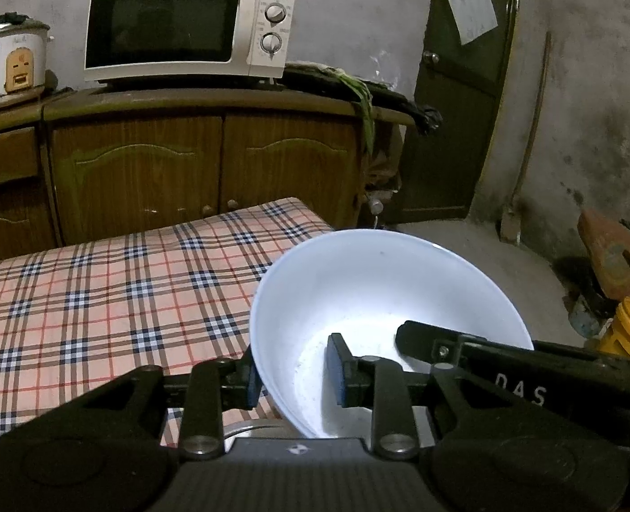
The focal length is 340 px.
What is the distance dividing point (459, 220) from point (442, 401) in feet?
7.804

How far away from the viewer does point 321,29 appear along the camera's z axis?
3.483 feet

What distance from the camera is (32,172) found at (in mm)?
478

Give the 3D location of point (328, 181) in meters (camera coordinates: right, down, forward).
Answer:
(0.035, -0.194, 0.853)

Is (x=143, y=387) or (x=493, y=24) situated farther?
(x=493, y=24)

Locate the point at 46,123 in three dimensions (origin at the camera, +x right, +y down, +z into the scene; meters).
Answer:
(-0.523, -0.270, 0.462)

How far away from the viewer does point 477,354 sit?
0.128 m

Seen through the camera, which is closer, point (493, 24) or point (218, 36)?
point (218, 36)

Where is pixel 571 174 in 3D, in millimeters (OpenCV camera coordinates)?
(1723, -565, 1710)

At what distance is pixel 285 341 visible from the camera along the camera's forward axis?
0.147 m

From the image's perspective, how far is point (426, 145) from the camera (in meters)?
1.710

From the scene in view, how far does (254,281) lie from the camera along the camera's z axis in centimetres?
51.8

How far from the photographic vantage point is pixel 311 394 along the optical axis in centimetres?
14.1

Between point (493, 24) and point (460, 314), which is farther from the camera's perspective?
point (493, 24)

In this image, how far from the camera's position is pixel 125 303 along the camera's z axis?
0.419 m

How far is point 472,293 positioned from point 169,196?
2.184ft

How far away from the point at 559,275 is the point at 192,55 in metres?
2.367

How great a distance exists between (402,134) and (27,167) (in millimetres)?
1518

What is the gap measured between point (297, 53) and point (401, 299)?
1188mm

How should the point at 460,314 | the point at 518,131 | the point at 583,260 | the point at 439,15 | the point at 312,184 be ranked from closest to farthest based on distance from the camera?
the point at 460,314
the point at 312,184
the point at 439,15
the point at 583,260
the point at 518,131

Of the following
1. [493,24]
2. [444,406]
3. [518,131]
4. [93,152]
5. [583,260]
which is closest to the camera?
[444,406]

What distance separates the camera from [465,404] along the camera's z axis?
0.227ft

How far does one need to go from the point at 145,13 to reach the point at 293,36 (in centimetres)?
66.7
